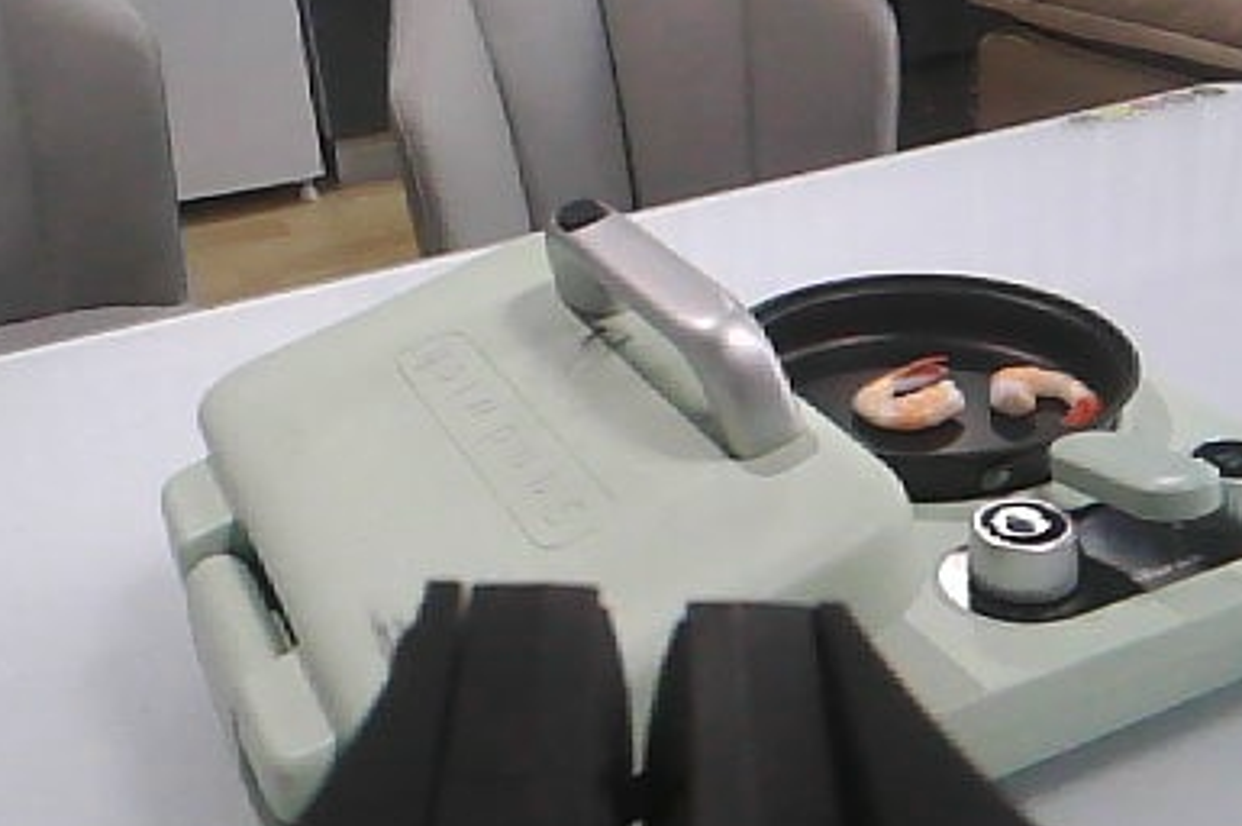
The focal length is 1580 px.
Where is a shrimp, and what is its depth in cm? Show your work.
Pixel: (914, 395)
Endpoints: (864, 418), (950, 381)
Size in the image = sqrt((950 - 864)^2 + (418 - 381)^2) = 94 px
Actual size: about 3.8 cm
Distance = focal length * actual size / size in the image = 1580 * 3.8 / 94 = 63.9 cm
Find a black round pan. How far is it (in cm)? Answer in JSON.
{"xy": [850, 330], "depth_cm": 68.0}
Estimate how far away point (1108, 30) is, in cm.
184.3
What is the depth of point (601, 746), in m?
0.095
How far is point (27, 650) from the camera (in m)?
0.613
